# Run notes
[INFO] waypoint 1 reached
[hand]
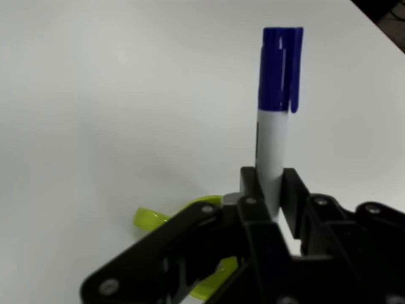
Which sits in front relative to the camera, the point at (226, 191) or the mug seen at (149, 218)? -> mug seen at (149, 218)
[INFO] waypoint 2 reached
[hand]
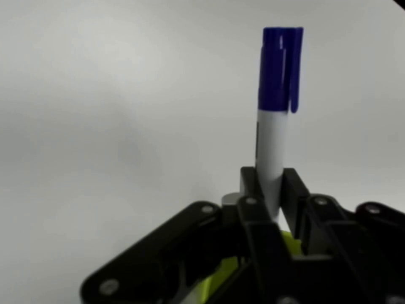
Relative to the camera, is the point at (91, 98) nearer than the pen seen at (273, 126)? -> Nope.
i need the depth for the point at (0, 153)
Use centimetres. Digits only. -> 29.3
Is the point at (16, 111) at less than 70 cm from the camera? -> Yep.
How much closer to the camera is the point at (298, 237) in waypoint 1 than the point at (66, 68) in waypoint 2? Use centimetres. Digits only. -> 18.1
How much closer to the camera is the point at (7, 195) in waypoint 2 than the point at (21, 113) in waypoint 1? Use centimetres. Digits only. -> 8.8
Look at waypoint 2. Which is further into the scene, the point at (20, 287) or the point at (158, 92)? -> point at (158, 92)
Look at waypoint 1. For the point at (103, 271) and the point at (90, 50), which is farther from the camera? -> point at (90, 50)
